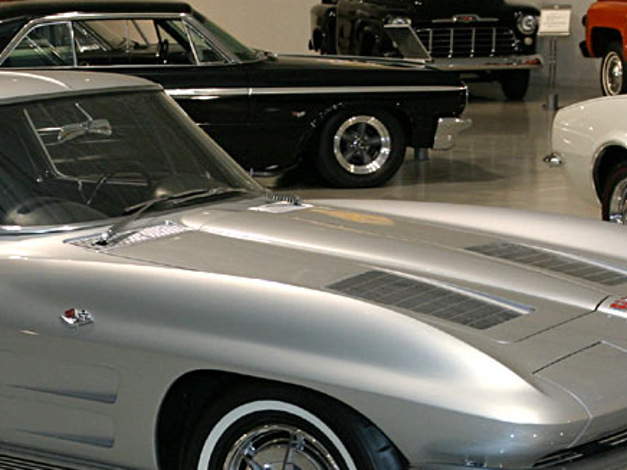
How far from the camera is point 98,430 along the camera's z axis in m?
4.10

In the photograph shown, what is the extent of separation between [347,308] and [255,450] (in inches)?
16.7

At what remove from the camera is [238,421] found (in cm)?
391

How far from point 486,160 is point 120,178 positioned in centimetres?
923

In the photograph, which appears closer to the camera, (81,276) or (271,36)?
(81,276)

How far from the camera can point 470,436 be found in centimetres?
357

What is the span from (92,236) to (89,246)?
0.28ft

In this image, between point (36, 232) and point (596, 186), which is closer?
point (36, 232)

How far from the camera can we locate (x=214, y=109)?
11.5m

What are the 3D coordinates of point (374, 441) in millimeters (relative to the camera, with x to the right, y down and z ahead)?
(142, 477, 3718)

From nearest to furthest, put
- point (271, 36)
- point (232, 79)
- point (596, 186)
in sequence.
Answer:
point (596, 186) < point (232, 79) < point (271, 36)

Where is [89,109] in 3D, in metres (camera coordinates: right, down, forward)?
(-0.68, -0.38, 4.93)

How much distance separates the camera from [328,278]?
408 cm

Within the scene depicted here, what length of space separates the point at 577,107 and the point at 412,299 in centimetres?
528

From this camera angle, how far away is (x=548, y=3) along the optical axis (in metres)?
21.1

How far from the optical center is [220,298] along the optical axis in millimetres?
3964

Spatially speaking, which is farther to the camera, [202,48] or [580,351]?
[202,48]

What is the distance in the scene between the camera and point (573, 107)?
8971 mm

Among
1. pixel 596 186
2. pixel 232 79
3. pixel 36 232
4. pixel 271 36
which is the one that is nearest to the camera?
pixel 36 232

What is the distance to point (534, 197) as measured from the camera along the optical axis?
11364 millimetres

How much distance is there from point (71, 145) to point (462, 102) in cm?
791

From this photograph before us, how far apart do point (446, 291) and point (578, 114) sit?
494 cm

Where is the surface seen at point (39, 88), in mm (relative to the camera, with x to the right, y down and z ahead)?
(-837, -450, 4919)
